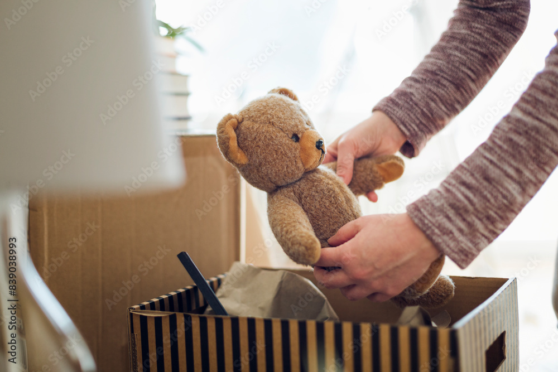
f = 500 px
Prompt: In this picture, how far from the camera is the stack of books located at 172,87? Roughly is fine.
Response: 0.80 m

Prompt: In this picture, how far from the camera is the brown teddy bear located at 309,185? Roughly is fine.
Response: 0.54 m

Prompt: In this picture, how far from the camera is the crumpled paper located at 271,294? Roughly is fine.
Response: 0.63 m

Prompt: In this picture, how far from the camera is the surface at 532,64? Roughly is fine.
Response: 1.12 m

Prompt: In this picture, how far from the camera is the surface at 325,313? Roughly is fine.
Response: 0.59 m

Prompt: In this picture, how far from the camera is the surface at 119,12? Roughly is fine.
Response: 0.51 m

